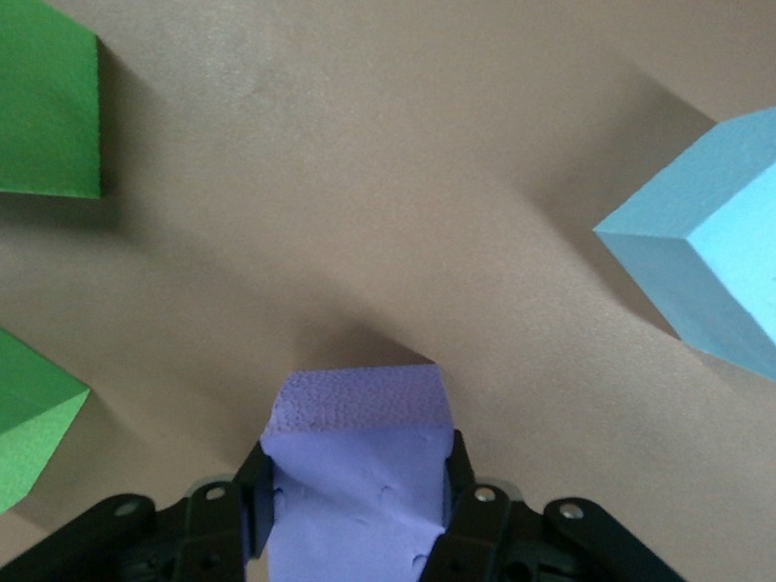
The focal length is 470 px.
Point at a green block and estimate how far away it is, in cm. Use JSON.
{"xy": [50, 96], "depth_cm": 15.3}
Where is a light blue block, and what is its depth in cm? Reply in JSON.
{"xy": [694, 235], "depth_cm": 12.5}
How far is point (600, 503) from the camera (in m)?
0.20
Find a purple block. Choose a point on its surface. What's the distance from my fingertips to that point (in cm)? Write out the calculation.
Where the fingertips would meet: at (362, 473), depth ≈ 16.4 cm
Purple block: at (357, 439), depth ≈ 13.4 cm
Forward = object depth − fingertip depth = 13.4 − 16.4 = -3.0 cm
Right of the fingertips ≈ 0.0 cm
Down from the fingertips ≈ -2.1 cm
Distance = √(forward² + right² + down²) = √((-3.0)² + 0.0² + (-2.1)²) = 3.7 cm
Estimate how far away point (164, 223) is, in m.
0.18
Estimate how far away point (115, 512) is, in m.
0.10
